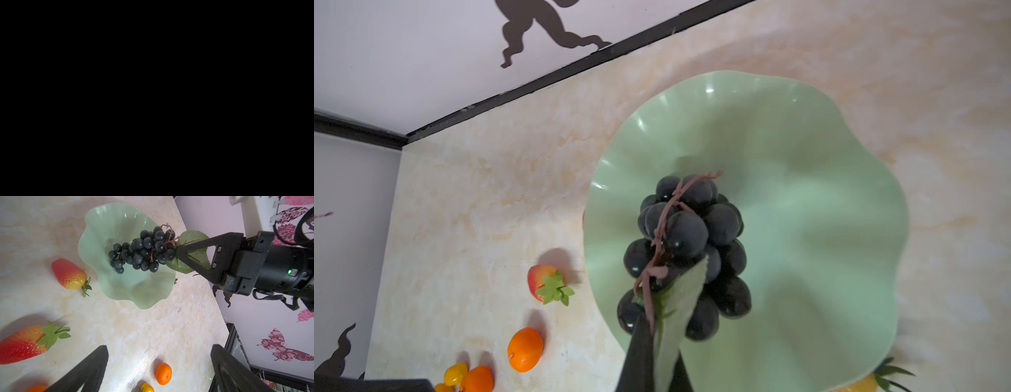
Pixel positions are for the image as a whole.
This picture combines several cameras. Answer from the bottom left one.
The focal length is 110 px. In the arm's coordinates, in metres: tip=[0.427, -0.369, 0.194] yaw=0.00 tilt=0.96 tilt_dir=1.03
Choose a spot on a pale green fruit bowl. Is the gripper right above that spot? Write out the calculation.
Pale green fruit bowl: at (115, 221)
Where the gripper would land: (107, 337)
Offset right in the picture ~ -0.025 m, ignoring height (the point only appears right of the landing spot because of the viewpoint)
Offset up in the picture ~ 0.231 m
Picture right, in the arm's axes = (cos(yaw), sin(yaw)) = (cos(0.00), sin(0.00)) = (1.000, 0.000)
Picture up, in the arm's axes = (-sin(yaw), cos(yaw)) = (0.000, 1.000)
Move = offset right * picture right + offset up * picture up = -0.025 * (1.000, 0.000) + 0.231 * (0.000, 1.000) = (-0.025, 0.231) m
Goal = tip + move = (0.427, -0.369) + (-0.025, 0.231) = (0.402, -0.138) m
Distance to move = sqrt((-0.025)**2 + 0.231**2) = 0.232 m
Lined up (within 0.02 m)? 0.232 >= 0.02, so no
